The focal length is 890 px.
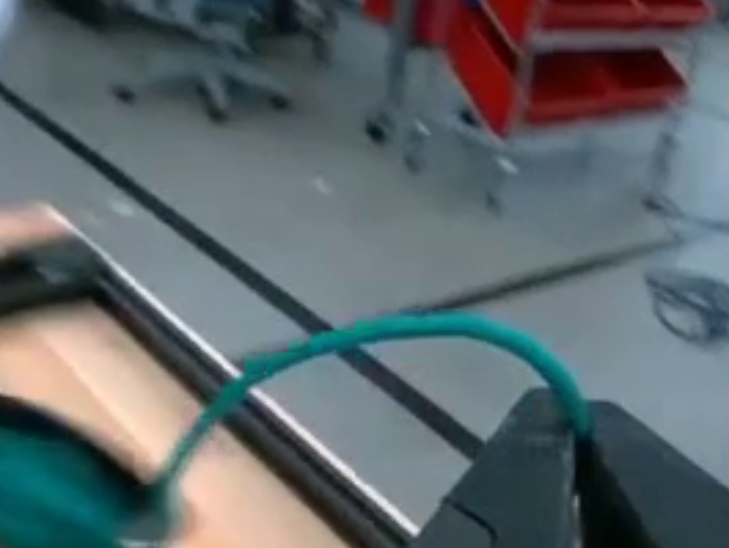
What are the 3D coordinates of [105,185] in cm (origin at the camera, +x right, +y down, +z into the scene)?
(-78.3, -27.2, 289.2)

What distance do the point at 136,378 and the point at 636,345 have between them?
76.75 inches

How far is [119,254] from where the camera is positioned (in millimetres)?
2499

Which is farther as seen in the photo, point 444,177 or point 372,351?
point 444,177

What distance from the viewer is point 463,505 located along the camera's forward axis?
0.07 metres

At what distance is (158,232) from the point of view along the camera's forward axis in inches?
104.46

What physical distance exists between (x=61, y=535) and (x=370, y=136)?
3.54 m

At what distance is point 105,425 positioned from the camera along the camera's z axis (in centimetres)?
58.3

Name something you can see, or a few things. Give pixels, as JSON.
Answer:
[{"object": "teal cord", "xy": [397, 329]}]

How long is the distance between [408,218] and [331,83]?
153.5 cm

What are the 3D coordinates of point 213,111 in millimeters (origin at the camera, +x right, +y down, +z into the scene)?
(-594, -656, 3728)

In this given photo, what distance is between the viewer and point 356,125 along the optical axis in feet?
12.44

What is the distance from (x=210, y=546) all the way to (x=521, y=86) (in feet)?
9.10

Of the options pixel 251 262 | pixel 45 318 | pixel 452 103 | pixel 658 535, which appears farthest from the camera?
pixel 452 103

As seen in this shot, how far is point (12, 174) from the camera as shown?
2891 millimetres

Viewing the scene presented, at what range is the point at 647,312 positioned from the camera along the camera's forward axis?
2.54m

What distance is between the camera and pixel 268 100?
12.978ft

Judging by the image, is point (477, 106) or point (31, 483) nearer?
point (31, 483)
